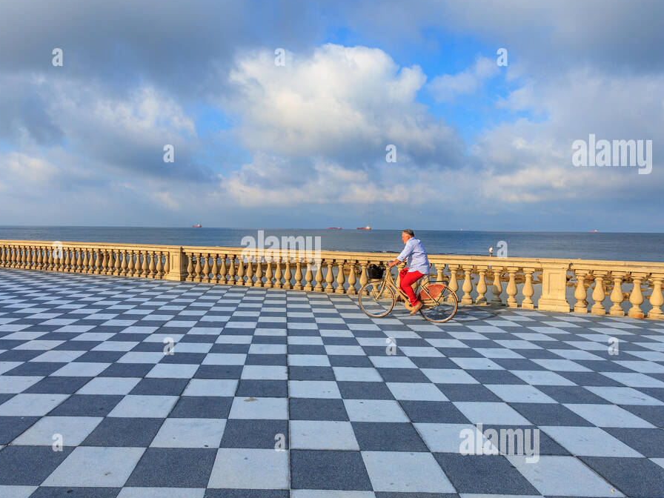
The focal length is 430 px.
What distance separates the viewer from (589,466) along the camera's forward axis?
2.92m

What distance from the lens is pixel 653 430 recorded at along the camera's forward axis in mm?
3544

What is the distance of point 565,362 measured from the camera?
5388 millimetres

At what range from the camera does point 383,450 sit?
295cm

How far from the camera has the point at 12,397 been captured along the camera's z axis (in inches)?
135

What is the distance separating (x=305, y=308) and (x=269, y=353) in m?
3.43

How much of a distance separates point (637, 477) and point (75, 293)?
10.4 metres

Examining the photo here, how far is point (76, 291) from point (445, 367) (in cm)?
888

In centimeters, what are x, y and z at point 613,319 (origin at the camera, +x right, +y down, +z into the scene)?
(514, 135, 855)

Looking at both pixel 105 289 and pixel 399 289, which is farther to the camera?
pixel 105 289

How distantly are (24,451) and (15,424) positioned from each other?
20.4 inches

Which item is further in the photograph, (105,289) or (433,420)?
(105,289)

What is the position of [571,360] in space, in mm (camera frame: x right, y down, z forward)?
(2858, 1372, 5493)

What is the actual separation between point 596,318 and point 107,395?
8568 mm

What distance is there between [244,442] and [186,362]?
6.81 ft

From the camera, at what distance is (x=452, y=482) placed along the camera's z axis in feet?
8.55

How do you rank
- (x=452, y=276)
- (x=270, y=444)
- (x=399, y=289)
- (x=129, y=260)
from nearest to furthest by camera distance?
(x=270, y=444) → (x=399, y=289) → (x=452, y=276) → (x=129, y=260)

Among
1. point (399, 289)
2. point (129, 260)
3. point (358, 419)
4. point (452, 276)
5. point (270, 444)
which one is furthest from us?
point (129, 260)

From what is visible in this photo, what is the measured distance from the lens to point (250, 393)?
152 inches

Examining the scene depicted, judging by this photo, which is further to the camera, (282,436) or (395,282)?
(395,282)

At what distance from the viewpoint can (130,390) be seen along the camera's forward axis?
3.78 m

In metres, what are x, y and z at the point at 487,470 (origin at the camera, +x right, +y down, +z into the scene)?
(0.98, 1.42, 2.78)

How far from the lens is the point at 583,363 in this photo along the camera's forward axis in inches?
212
